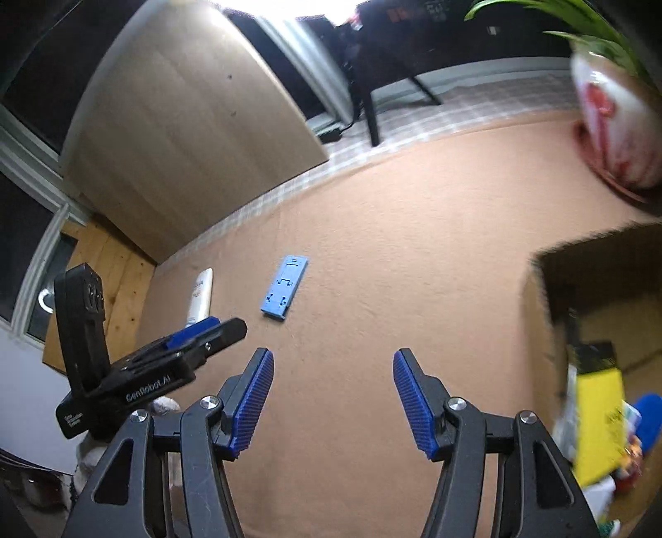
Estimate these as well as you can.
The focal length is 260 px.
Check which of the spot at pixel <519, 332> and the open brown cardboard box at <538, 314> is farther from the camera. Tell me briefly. Probably the spot at pixel <519, 332>.
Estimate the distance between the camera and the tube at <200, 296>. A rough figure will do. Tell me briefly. 0.36m.
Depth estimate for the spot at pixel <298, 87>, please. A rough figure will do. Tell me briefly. 0.37m.
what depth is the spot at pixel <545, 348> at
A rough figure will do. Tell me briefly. Roughly 0.11m.
